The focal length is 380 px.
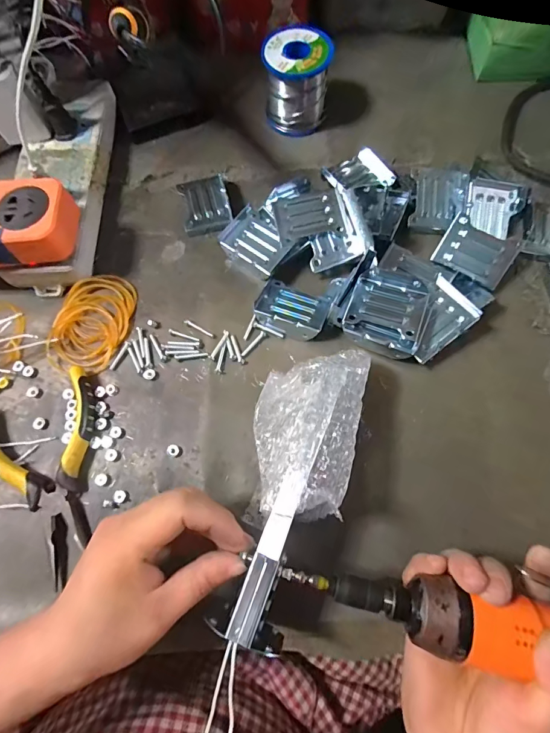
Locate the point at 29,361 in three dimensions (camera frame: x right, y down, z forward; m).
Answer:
(-0.208, -0.004, 0.326)

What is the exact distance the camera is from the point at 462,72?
0.41m

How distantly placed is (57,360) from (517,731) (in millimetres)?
380

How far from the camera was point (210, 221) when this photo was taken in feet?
1.19

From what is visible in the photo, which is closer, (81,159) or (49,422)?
(49,422)

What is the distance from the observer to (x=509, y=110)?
38.7 centimetres

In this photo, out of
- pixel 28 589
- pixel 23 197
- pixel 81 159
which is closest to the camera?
pixel 28 589

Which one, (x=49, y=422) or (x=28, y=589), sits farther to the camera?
(x=49, y=422)

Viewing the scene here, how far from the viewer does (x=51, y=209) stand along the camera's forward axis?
0.30 m

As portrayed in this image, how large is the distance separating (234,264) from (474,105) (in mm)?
305

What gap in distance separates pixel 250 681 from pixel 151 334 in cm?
31.8

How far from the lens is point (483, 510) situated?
0.924ft

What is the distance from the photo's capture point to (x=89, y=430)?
0.30 m

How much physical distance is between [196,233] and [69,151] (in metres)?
0.14

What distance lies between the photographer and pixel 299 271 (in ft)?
1.12

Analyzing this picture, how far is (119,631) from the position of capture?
0.635 ft

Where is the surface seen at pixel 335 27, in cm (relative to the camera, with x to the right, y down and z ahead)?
(6.7, -37.8, 43.0)

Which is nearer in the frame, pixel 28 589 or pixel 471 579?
pixel 471 579

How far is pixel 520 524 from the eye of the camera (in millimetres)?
278

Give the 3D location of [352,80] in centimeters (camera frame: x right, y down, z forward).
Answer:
(8.4, -31.0, 41.8)

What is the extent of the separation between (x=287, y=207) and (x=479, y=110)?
0.24 metres

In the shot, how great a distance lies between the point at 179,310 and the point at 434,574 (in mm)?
268

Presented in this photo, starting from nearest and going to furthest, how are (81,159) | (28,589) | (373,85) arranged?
(28,589), (81,159), (373,85)
